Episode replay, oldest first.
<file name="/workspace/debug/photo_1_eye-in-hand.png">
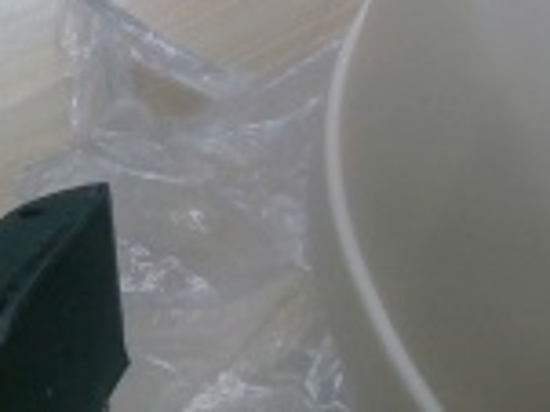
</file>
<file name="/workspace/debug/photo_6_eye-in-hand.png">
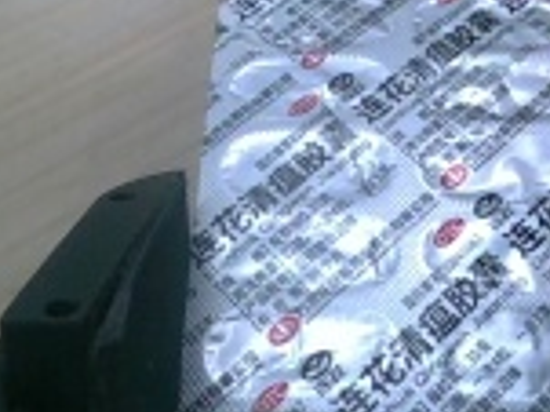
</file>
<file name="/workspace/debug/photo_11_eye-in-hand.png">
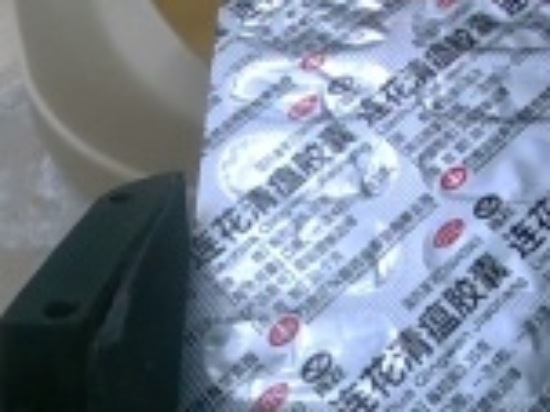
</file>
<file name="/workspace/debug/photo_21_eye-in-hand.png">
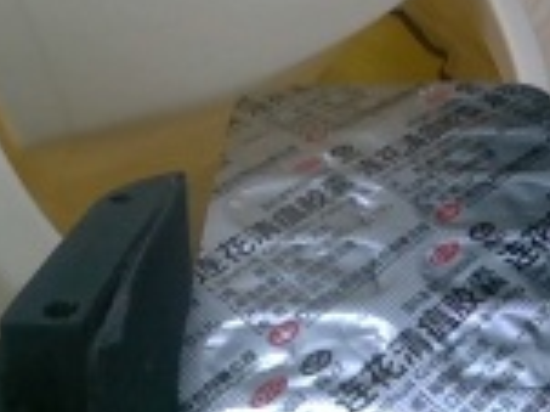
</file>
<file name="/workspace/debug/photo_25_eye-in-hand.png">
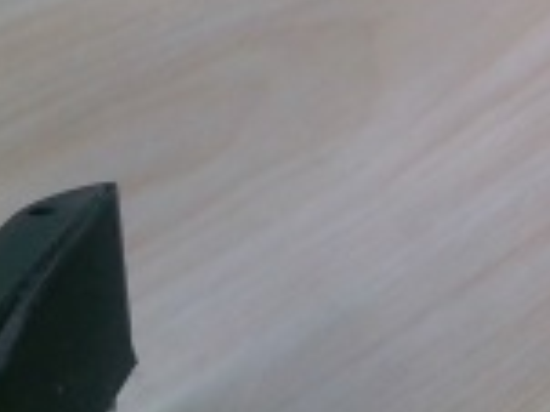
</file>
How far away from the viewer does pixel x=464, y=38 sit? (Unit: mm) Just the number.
185
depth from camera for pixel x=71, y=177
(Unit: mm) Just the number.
168
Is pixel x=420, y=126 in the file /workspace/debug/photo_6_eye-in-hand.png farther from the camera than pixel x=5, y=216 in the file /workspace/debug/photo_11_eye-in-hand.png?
no
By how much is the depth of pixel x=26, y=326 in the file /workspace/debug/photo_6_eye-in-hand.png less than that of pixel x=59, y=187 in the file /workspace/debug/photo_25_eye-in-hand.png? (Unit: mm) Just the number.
99
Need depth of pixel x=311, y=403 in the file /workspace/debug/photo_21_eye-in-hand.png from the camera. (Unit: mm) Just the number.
87
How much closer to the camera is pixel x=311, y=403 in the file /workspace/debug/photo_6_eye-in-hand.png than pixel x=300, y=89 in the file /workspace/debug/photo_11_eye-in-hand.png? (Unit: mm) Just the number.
23
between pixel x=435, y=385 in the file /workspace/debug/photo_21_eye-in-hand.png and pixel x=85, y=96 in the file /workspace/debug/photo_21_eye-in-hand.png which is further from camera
pixel x=85, y=96 in the file /workspace/debug/photo_21_eye-in-hand.png
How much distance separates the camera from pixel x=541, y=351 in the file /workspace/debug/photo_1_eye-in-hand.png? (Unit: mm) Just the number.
69
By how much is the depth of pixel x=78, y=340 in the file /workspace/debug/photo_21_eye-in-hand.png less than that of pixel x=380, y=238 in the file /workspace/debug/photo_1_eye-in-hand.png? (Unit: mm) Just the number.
22
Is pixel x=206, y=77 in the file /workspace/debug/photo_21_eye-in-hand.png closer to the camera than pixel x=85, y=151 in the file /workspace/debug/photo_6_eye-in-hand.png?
yes
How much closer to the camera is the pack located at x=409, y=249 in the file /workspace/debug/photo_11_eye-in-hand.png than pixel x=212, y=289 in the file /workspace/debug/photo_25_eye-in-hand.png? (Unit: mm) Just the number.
63
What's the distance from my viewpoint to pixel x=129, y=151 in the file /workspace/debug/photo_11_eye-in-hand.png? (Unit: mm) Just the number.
154
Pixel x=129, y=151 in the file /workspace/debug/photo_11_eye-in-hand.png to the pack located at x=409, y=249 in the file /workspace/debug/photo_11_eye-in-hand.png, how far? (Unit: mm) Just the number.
75
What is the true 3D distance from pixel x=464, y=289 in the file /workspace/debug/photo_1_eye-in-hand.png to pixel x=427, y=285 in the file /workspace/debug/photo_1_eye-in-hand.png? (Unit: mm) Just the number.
6
